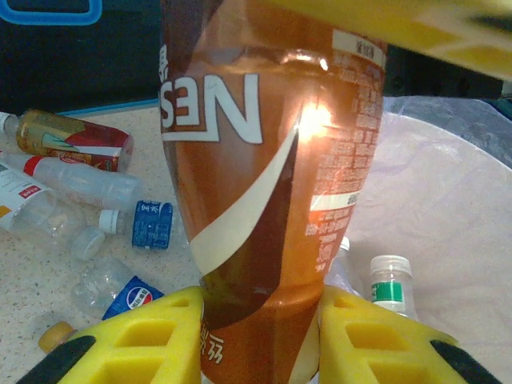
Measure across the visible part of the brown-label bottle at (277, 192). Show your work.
Physical size ≈ 4.3 cm
Edge pixels: (174, 190), (356, 195)
Apparent size = sqrt((356 - 174)^2 + (195 - 190)^2) = 182 px
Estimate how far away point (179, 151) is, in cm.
6.7
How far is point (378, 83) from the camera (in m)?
0.066
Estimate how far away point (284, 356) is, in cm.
7.5
